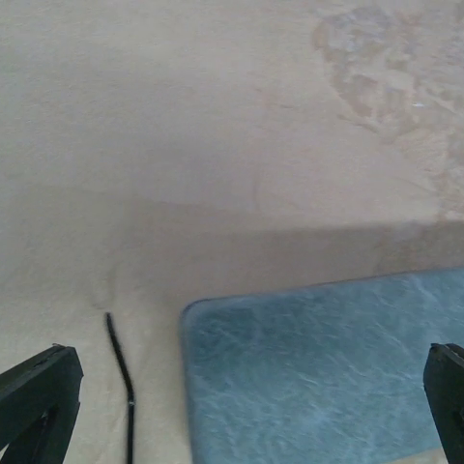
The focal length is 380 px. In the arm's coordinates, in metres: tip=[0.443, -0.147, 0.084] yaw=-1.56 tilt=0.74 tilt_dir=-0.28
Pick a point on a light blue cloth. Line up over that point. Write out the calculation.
Light blue cloth: at (305, 376)
Going straight down, the gripper lands at: (227, 358)
Error right in the picture: about 0.028 m
Error up in the picture: about -0.006 m
Picture right, in the arm's axes = (cos(yaw), sin(yaw)) = (cos(-1.56), sin(-1.56)) = (0.011, -1.000)
Picture up, in the arm's axes = (-sin(yaw), cos(yaw)) = (1.000, 0.011)
Move = error right * picture right + error up * picture up = 0.028 * (0.011, -1.000) + (-0.006) * (1.000, 0.011) = (-0.006, -0.028) m
Target = tip + move = (0.443, -0.147) + (-0.006, -0.028) = (0.437, -0.175) m
Length of the move = sqrt((-0.006)^2 + (-0.028)^2) = 0.029 m
Lined up already (within 0.02 m)? 0.029 >= 0.02, so no
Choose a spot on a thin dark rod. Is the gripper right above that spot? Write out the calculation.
Thin dark rod: at (107, 314)
Going straight down, the gripper lands at: (227, 358)
Error right in the picture: about -0.044 m
Error up in the picture: about 0.016 m
Picture right, in the arm's axes = (cos(yaw), sin(yaw)) = (cos(-1.56), sin(-1.56)) = (0.011, -1.000)
Picture up, in the arm's axes = (-sin(yaw), cos(yaw)) = (1.000, 0.011)
Move = error right * picture right + error up * picture up = -0.044 * (0.011, -1.000) + 0.016 * (1.000, 0.011) = (0.016, 0.044) m
Target = tip + move = (0.443, -0.147) + (0.016, 0.044) = (0.459, -0.103) m
Length of the move = sqrt(0.016^2 + 0.044^2) = 0.047 m
Lined up (within 0.02 m)? 0.047 >= 0.02, so no
